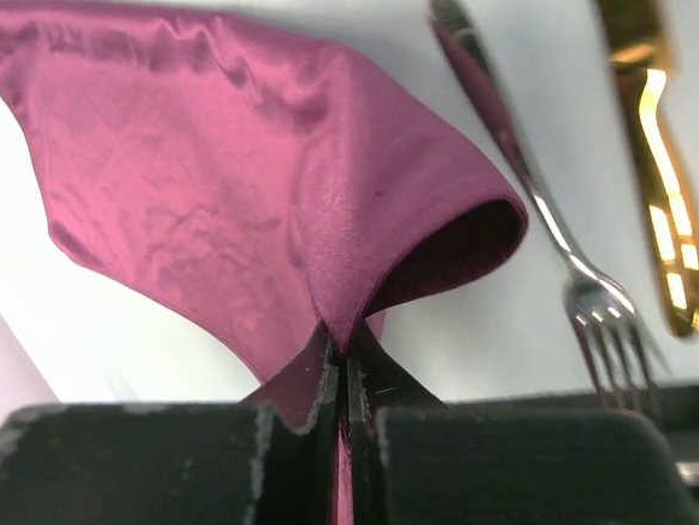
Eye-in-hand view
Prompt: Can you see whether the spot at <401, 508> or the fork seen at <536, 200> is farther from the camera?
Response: The fork seen at <536, 200>

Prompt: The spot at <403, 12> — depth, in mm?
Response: ~213 mm

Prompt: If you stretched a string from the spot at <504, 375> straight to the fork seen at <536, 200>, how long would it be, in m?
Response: ~0.103 m

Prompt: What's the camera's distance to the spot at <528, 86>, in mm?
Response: ~196 mm

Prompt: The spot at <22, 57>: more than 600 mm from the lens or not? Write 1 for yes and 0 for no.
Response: 0

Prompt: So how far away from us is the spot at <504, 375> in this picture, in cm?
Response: ~26.2 cm

